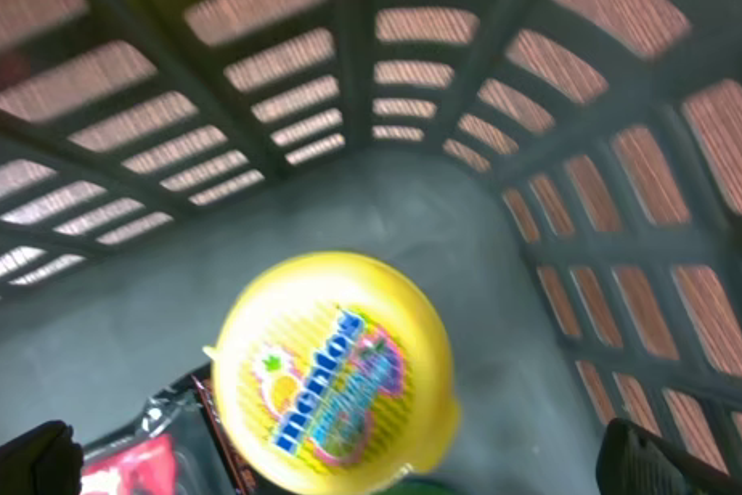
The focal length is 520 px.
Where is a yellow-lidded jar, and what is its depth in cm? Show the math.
Pixel: (333, 359)
Opposite edges: (291, 259), (374, 490)
Apparent span = √((374 − 291)² + (490 − 259)²) = 245 px
Real span ≈ 5.5 cm
Depth = focal length × real span ÷ apparent span = 520 × 5.5 ÷ 245 = 11.7 cm
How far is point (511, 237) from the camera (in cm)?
19.1
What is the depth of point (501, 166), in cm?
16.5
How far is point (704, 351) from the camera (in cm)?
11.2
